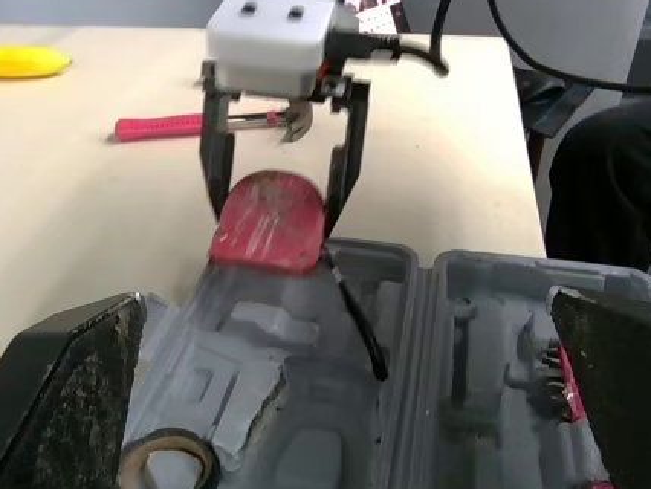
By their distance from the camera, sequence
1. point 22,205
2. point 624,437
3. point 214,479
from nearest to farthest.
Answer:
1. point 624,437
2. point 214,479
3. point 22,205

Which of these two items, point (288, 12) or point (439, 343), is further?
point (439, 343)

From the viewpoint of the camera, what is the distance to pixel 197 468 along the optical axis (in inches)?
9.67

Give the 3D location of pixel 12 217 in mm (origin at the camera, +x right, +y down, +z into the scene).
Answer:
(-226, -19, 422)

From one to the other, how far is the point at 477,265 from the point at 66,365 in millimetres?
299

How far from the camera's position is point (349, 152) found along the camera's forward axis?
1.064 feet

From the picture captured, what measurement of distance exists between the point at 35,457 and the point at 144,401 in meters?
0.226

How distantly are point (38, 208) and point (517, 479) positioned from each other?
0.365 meters

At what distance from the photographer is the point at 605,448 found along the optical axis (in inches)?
3.52

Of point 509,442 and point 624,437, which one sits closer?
point 624,437

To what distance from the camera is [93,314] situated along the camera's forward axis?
0.084 m

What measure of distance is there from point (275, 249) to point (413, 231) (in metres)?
0.121

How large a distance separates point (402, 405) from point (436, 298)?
7.8 centimetres

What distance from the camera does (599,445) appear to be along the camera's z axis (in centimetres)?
9.1

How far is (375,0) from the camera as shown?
109.5cm

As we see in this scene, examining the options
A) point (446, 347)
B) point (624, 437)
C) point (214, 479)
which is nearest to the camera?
point (624, 437)

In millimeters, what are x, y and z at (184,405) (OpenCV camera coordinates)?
(-65, 74, 272)

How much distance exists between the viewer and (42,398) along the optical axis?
0.063 metres

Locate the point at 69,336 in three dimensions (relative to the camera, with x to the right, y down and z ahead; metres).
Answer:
(-0.032, 0.011, 0.073)

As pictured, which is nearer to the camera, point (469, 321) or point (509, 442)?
point (509, 442)

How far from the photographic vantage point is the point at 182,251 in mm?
379

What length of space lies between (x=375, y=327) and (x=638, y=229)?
763mm

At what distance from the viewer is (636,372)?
0.080 metres
